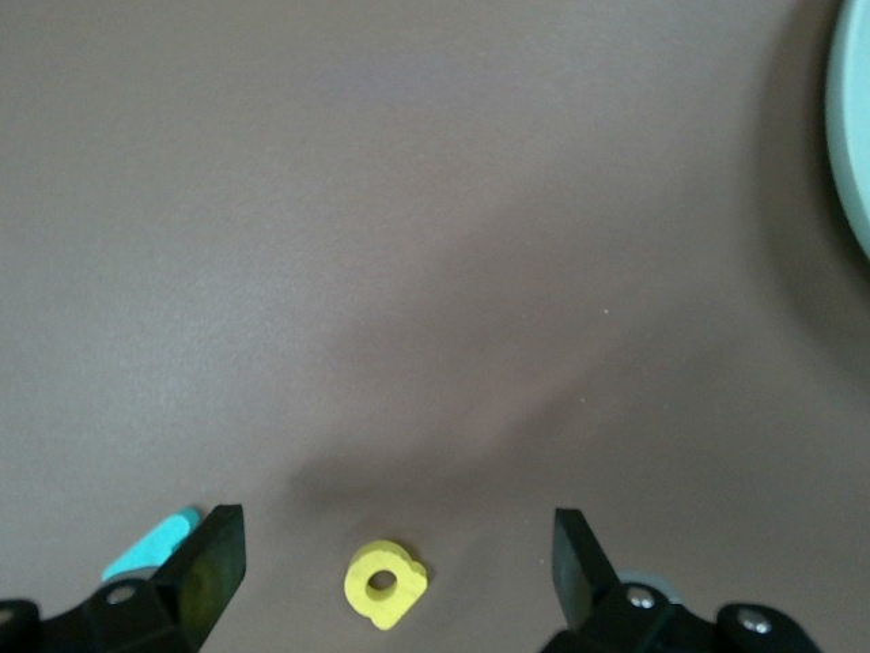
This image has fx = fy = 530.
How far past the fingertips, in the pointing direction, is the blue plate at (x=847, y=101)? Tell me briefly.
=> Approx. 2.0 centimetres.
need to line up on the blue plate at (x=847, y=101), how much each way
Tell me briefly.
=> Move the gripper 14.4 centimetres to the right and 13.2 centimetres up.
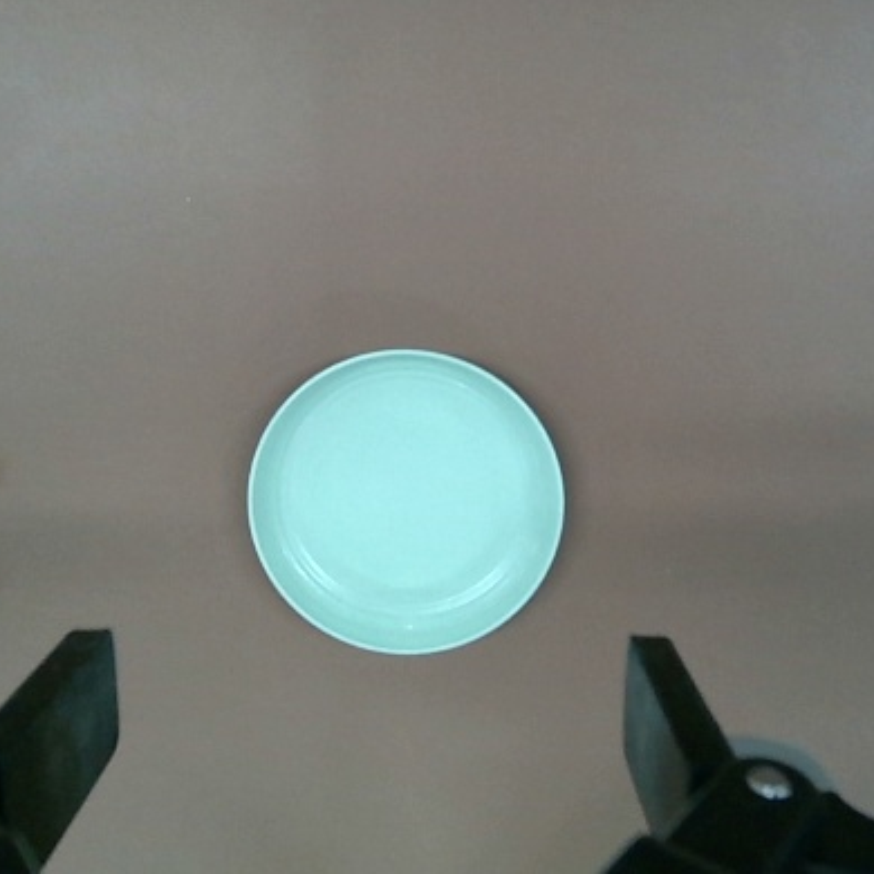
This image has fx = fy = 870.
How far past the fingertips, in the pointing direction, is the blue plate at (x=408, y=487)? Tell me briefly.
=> Approx. 39.2 centimetres.
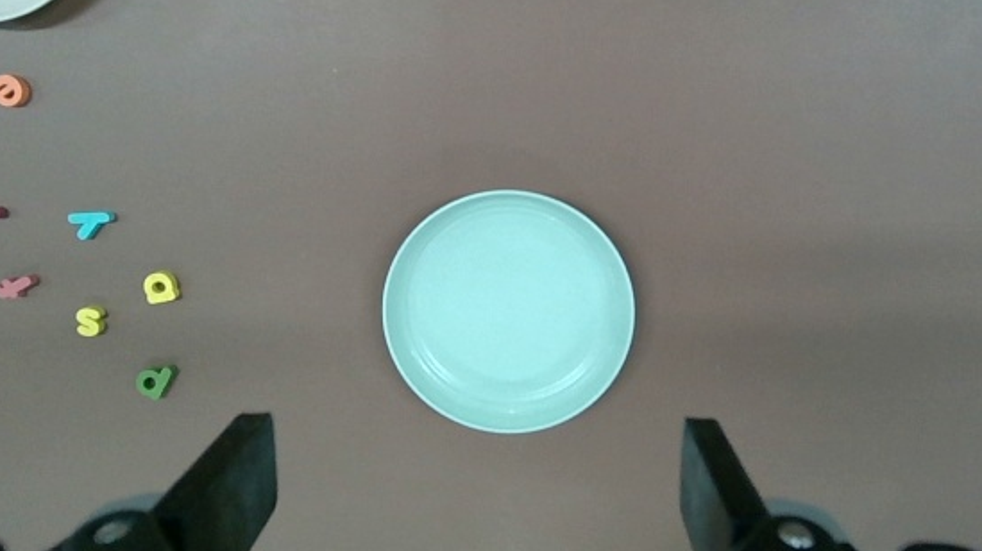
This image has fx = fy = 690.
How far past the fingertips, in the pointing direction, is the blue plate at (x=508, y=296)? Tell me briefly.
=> Approx. 39.2 centimetres.
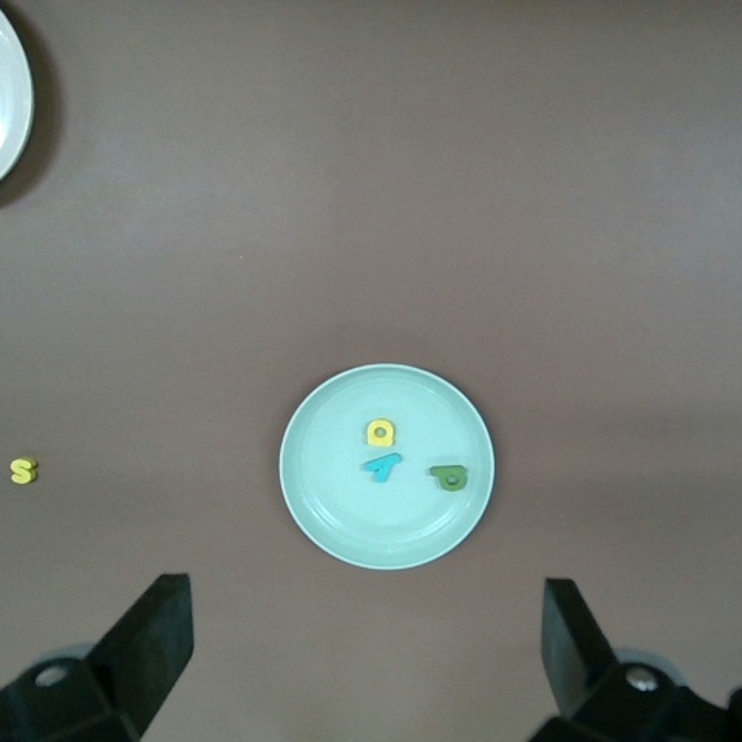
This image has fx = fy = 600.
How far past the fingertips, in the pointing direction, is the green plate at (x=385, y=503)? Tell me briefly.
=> Approx. 40.4 centimetres.
